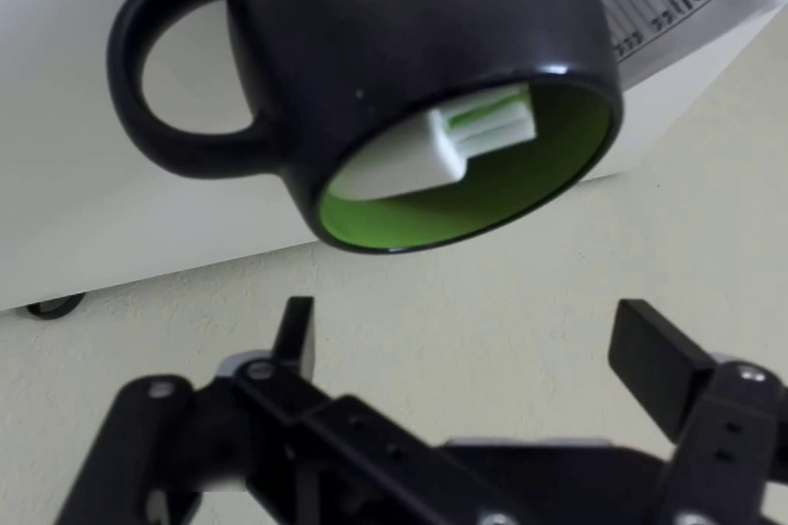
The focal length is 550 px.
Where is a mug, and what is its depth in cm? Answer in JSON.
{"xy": [358, 53], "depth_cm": 12.4}
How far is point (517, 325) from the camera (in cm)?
42.4
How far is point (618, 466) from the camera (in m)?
0.09
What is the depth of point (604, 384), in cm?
40.8
